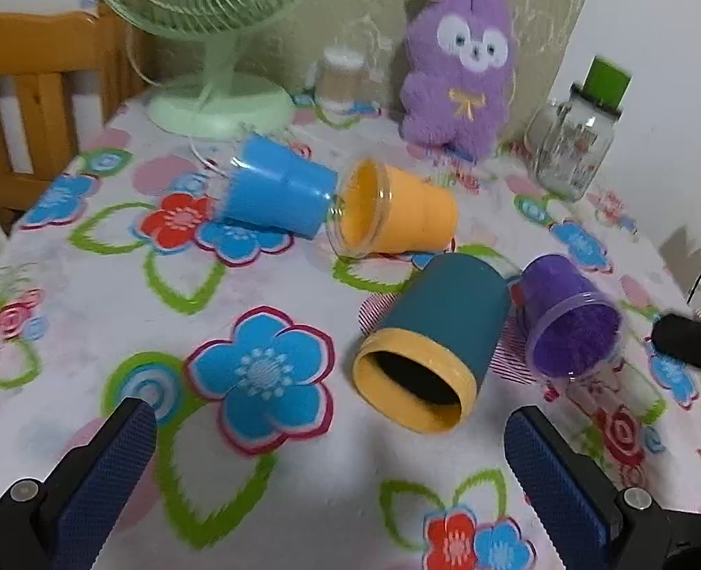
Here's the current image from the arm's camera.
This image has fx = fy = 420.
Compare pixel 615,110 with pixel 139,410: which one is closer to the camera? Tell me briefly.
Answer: That would be pixel 139,410.
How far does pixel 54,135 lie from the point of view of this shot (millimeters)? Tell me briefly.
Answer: Roughly 503 mm from the viewpoint.
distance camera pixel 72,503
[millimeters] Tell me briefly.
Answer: Estimated at 60 mm.
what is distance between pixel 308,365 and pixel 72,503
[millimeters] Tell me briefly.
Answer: approx 184 mm
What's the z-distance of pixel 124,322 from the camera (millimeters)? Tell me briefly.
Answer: The depth is 230 mm.
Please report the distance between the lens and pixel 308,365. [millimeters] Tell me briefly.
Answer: 242 mm.
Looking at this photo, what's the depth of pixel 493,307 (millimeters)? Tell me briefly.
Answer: Roughly 240 mm.
